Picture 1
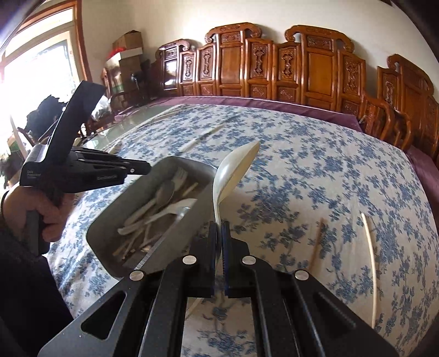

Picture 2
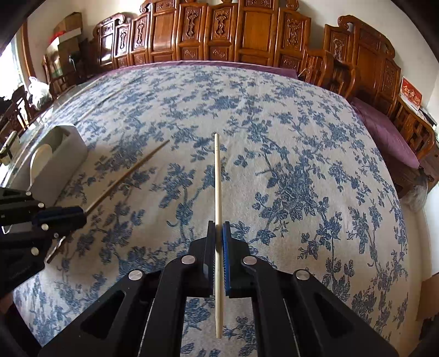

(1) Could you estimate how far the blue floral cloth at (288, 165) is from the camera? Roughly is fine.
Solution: 202 mm.
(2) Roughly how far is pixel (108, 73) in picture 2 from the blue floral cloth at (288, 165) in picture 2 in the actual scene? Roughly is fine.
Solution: 1723 mm.
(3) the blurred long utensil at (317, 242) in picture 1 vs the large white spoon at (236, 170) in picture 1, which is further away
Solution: The blurred long utensil.
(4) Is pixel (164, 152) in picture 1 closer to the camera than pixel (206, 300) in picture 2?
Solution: No.
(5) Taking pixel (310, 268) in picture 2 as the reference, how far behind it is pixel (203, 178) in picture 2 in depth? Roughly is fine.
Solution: 61 mm.
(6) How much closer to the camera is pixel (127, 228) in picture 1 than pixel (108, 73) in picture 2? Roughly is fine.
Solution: 805 mm.
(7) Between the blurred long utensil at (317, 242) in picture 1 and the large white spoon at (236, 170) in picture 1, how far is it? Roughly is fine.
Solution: 167 mm.
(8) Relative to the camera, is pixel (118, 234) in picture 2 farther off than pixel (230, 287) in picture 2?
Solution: Yes.
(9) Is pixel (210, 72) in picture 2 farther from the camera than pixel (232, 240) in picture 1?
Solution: Yes.
